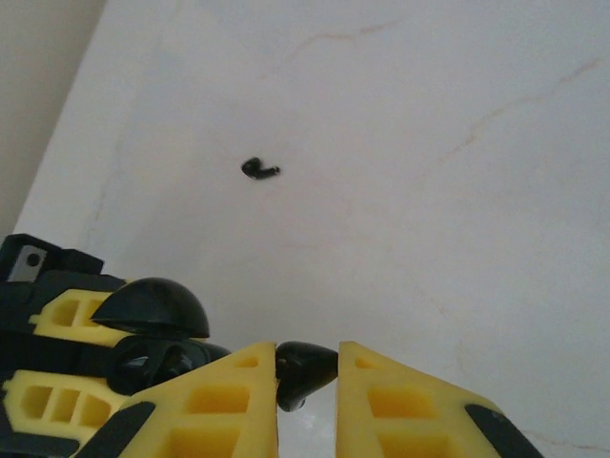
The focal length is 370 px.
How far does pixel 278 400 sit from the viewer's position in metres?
0.091

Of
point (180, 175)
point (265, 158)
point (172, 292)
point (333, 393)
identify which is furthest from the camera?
point (180, 175)

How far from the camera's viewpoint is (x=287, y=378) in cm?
8.9

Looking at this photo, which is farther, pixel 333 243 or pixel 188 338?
pixel 333 243

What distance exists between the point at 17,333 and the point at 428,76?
253 mm

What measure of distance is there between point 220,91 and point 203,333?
275mm

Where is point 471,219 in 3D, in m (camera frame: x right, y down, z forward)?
(0.092, -0.004, 0.202)

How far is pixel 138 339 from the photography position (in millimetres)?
134

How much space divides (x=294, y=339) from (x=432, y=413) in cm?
18.8

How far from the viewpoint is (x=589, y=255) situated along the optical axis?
17.1 centimetres

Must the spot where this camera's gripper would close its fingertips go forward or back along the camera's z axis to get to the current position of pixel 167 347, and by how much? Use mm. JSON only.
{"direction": "forward", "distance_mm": 34}

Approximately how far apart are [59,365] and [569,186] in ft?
0.828

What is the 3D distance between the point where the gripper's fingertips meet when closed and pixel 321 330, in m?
0.145

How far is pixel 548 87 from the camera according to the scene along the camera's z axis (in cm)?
19.6

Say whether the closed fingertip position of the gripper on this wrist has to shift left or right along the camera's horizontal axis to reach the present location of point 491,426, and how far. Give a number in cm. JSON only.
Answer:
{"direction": "right", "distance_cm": 2.8}

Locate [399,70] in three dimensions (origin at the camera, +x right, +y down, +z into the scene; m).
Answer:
(0.065, -0.104, 0.246)

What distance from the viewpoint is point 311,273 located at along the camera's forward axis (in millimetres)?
248

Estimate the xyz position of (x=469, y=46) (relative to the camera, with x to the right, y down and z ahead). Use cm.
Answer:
(10.1, -11.0, 22.4)

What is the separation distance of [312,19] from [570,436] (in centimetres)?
31.3

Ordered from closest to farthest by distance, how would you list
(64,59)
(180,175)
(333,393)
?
(333,393), (180,175), (64,59)

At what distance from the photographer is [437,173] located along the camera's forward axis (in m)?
0.218

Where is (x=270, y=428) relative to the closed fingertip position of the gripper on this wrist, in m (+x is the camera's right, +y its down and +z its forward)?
(-0.007, -0.001, -0.032)

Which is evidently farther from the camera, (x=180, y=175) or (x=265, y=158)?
(x=180, y=175)

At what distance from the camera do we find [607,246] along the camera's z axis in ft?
0.552

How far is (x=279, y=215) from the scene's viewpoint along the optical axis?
27.3 centimetres

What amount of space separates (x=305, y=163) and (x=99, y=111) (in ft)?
1.098

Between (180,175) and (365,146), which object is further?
(180,175)
